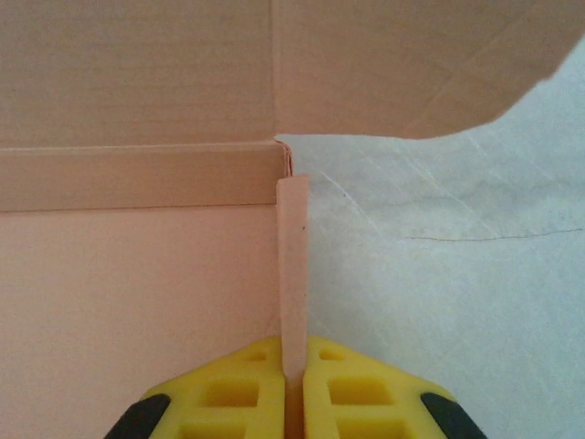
Question: Give the depth of the spot at (459,333) relative to the camera. Measure in mm. Answer in JSON.
Answer: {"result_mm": 112}

Question: Kindly provide the distance between the spot at (459,333) and the spot at (29,219). Measure in mm. Answer in JSON.
Answer: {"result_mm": 143}

Question: How far away from the viewer does the spot at (313,120) sit? Measure in mm. Answer in JSON.
Answer: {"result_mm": 118}

